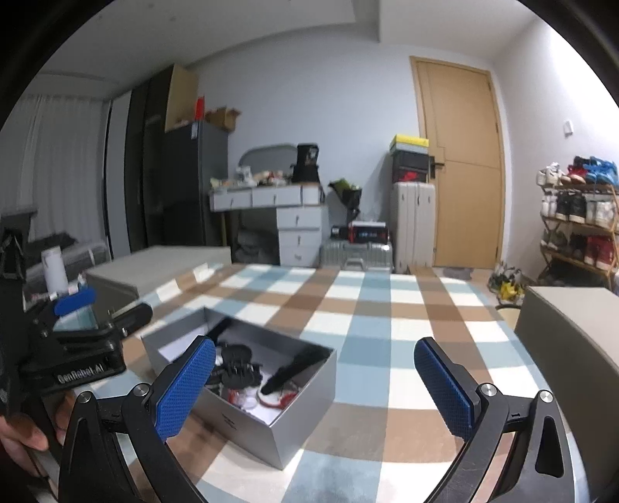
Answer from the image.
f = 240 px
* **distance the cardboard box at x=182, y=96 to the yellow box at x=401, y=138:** 230.7cm.
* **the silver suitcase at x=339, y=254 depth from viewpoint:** 150.3cm.
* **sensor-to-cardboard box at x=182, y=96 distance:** 179.2cm.
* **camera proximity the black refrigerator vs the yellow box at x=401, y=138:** The yellow box.
